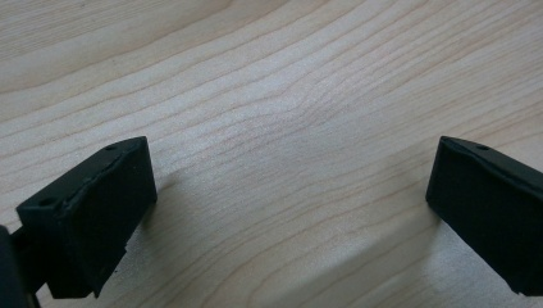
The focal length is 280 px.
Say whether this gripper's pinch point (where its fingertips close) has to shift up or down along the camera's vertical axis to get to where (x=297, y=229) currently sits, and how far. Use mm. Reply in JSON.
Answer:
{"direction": "down", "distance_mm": 24}

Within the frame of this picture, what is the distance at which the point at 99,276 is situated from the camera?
62mm

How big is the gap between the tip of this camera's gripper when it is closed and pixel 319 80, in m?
0.036

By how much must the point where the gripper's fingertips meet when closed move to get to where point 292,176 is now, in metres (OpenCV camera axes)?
(-0.002, 0.006, -0.008)

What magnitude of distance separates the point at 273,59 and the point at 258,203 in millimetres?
63

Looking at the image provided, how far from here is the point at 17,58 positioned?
0.388 feet

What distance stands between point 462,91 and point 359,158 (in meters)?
0.058

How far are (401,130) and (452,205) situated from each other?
0.041 metres

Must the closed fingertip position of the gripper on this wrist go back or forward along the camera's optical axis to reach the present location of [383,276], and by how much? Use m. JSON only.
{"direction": "back", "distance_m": 0.020}

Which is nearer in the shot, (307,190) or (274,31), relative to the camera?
(307,190)

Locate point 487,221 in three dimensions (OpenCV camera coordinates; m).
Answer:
(0.053, 0.016, 0.068)

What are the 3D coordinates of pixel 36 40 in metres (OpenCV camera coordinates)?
(-0.104, -0.050, 0.122)

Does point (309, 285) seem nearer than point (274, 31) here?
Yes

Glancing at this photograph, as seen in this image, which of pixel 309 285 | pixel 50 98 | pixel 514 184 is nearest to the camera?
pixel 514 184

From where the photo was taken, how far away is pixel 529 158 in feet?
0.352

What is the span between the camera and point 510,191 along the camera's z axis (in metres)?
0.061

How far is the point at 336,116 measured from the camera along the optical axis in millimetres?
113

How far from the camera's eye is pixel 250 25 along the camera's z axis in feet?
0.422

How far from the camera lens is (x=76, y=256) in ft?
0.184

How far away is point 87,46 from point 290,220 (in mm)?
115

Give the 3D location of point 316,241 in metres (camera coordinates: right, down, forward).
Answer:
(0.015, 0.030, 0.095)

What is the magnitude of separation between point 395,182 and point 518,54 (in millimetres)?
91

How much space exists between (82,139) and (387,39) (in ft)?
0.448

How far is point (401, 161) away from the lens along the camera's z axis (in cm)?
10.6

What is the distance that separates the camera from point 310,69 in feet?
0.395

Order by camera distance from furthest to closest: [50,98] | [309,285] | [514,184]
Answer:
[50,98], [309,285], [514,184]
